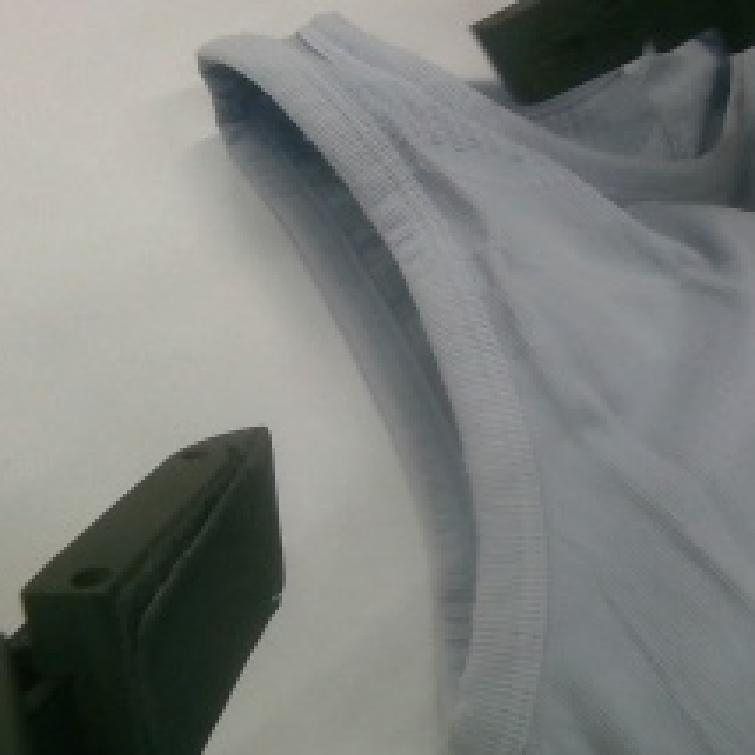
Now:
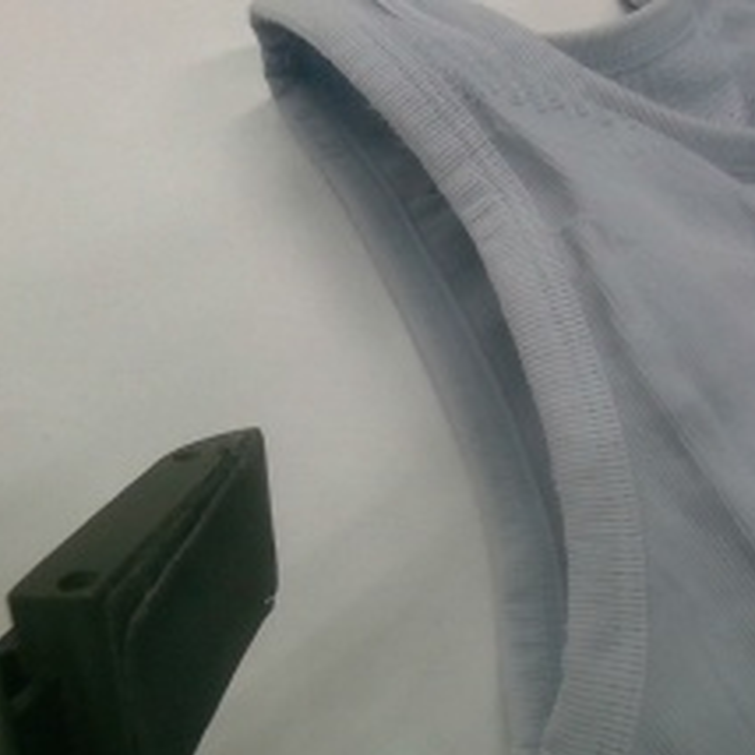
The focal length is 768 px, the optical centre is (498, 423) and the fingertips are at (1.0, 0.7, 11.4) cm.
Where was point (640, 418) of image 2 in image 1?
[541, 410]
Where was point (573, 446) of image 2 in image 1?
[481, 434]
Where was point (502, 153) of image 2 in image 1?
[424, 187]
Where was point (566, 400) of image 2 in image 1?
[475, 395]
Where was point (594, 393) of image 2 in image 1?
[500, 389]
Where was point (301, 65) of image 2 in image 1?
[248, 107]
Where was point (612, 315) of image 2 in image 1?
[518, 325]
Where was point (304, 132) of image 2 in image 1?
[254, 171]
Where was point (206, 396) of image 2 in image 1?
[162, 423]
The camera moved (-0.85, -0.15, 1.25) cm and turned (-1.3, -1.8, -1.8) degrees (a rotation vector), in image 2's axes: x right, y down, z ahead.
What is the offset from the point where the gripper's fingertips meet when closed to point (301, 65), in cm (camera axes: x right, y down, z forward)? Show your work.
Match in image 1: (248, 107)
Lens distortion: small
Without the rotation = (248, 107) rotated by (1.3, 1.8, 1.8) degrees = (282, 82)
Parallax in x = 282 - 301 = -19 px
Pixels from centre = 282 - 498 = -216 px
Depth = (focal length · move right - pixels from centre · move ahead) / parallax = (768 · (-0.85) - (-216) · 1.25) / (-19) = (-652.8 - (-270)) / (-19) = -382.8 / (-19) = 20.1 cm
Right of the camera = (x - centre x) · depth / focal length = (301 - 498) · 20.1 / 768 = -5.2 cm
Down from the camera = (y - centre y) · depth / focal length = (65 - 423) · 20.1 / 768 = -9.4 cm
Offset = (right, down, depth) - fingertips = (-5.2, -9.4, 20.1) - (1.0, 0.7, 11.4) = (-6.2, -10.1, 8.7) cm
Between the fingers? no
